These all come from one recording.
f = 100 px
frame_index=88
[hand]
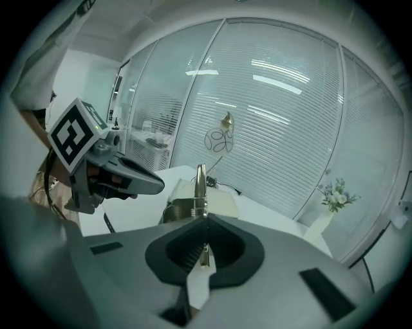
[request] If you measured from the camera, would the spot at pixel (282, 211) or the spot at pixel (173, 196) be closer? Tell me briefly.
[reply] The spot at pixel (173, 196) is nearer the lens.
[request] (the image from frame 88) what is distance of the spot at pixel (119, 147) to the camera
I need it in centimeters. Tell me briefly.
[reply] 142.1 cm.
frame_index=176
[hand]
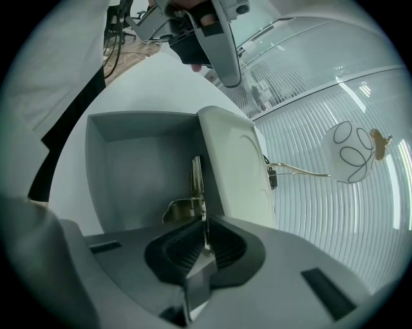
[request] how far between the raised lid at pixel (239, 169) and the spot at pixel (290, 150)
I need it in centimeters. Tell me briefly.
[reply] 45.2 cm
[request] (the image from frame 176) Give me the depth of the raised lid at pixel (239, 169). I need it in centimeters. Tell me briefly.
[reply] Around 13.3 cm.
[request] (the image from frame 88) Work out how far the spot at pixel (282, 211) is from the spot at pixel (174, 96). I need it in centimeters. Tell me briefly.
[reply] Estimated: 126.6 cm.
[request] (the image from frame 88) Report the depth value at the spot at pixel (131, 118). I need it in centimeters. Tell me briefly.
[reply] The camera is 117.3 cm from the spot at pixel (131, 118).
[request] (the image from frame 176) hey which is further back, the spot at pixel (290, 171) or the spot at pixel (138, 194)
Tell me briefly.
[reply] Looks like the spot at pixel (290, 171).
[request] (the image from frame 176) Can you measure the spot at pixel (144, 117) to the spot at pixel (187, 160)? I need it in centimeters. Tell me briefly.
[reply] It comes to 9.0 cm.
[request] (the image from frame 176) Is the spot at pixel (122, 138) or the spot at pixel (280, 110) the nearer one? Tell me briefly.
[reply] The spot at pixel (122, 138) is nearer the lens.
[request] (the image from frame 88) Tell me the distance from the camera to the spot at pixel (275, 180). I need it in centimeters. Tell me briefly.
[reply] 52.3 cm, roughly.
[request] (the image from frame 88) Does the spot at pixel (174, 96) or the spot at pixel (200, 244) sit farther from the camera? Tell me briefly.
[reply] The spot at pixel (174, 96), I'd say.
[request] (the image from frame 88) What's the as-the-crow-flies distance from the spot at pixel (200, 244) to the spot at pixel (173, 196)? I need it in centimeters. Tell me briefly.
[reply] ~22.4 cm
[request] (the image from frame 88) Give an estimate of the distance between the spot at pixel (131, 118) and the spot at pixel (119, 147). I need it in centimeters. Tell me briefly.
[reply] It comes to 64.2 cm.
